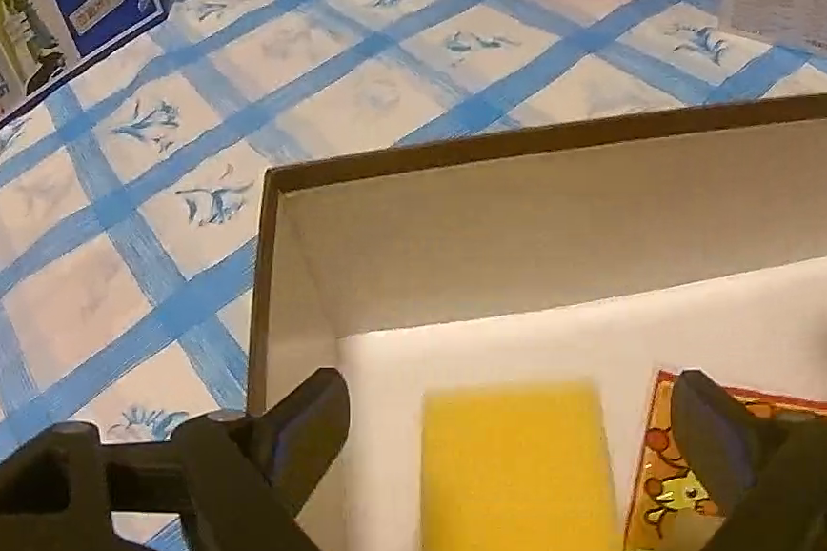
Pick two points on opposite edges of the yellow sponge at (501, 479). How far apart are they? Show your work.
Actual size ≈ 8.3 cm
Edge pixels: (420, 482), (611, 477)
Size in the image = √((611 − 420)² + (482 − 477)²) = 191 px
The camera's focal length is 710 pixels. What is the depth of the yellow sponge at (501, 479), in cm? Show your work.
Distance from the camera = focal length × actual size / size in the image = 710 × 8.3 / 191 = 30.9 cm
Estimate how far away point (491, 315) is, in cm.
34.5
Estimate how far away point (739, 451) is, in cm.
10.0
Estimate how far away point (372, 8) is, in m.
0.553
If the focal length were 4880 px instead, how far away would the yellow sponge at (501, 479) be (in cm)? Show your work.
Distance from the camera = focal length × actual size / size in the image = 4880 × 8.3 / 191 = 212.1 cm
